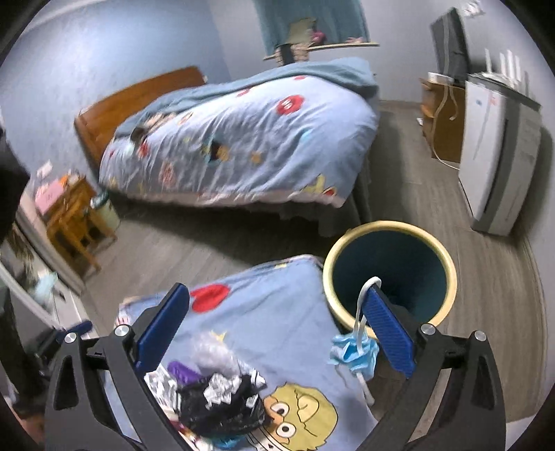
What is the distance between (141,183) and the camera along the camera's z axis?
1.046 meters

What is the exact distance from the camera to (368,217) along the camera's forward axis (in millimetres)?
592

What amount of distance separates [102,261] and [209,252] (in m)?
0.890

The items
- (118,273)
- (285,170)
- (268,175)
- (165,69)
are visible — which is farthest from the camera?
(165,69)

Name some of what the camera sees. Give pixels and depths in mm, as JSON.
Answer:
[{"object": "bin", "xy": [447, 264], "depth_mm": 303}]

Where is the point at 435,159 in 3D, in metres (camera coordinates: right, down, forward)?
(1.034, -0.437, 1.036)

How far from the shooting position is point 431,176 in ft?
3.024

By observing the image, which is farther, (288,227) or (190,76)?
(190,76)

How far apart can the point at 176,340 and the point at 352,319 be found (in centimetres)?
33.8

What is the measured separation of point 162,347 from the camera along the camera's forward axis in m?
0.072

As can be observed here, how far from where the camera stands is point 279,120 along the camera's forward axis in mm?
498

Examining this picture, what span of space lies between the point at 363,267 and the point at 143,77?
2715mm

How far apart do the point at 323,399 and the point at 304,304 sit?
174 mm

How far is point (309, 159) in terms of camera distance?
1.375 ft

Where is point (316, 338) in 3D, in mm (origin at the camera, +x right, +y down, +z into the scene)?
(69, 181, 310)

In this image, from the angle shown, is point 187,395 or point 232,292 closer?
point 187,395

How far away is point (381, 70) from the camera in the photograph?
1942 millimetres

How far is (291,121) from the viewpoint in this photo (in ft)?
1.546
